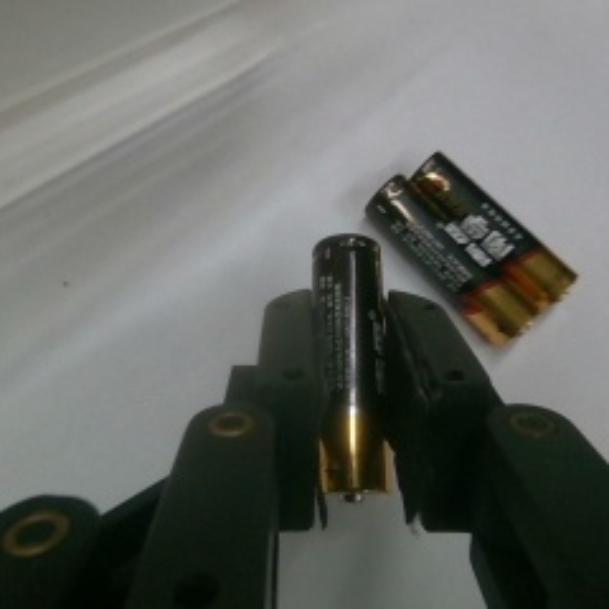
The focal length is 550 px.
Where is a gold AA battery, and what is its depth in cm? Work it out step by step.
Pixel: (346, 275)
Opposite edges: (345, 234), (356, 500)
Size in pixels = √((356 - 345)² + (500 - 234)²) = 266 px
True size ≈ 4.6 cm
Distance from the camera = focal length · true size / size in pixels = 550 · 4.6 / 266 = 9.5 cm
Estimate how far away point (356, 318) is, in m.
0.094
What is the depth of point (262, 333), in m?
0.089
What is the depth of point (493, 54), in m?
0.183
